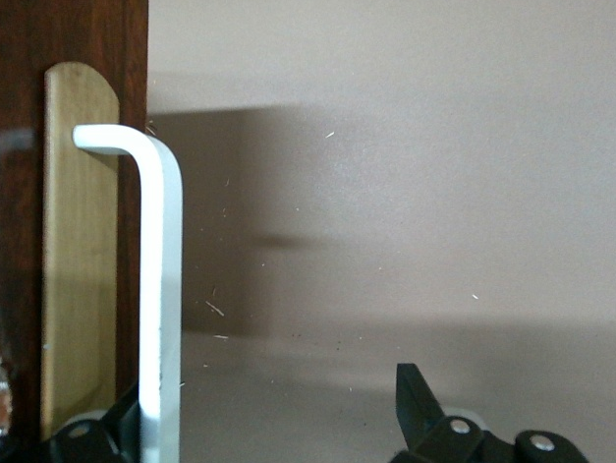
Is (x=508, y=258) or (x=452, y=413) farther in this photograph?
(x=508, y=258)

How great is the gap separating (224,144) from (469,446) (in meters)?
0.241

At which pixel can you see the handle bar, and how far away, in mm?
[160, 292], 108 mm

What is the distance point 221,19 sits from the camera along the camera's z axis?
0.276 meters

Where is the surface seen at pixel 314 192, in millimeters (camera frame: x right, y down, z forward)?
(5, -27, 263)

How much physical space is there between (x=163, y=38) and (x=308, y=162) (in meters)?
0.147

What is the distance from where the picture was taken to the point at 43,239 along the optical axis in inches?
4.39

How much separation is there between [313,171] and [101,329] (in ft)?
0.561

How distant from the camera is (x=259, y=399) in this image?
0.893 ft

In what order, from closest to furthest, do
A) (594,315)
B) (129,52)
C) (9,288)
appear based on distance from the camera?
(9,288), (129,52), (594,315)

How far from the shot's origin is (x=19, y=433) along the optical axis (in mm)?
101

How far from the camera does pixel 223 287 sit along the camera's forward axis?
278mm

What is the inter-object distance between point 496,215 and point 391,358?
115 mm

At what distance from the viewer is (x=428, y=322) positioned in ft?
0.811

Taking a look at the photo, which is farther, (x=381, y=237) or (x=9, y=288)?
(x=381, y=237)

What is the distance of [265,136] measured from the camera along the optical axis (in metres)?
0.270

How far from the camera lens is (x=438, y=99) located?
245mm

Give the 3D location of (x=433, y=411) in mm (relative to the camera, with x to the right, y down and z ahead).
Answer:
(39, 56, 117)
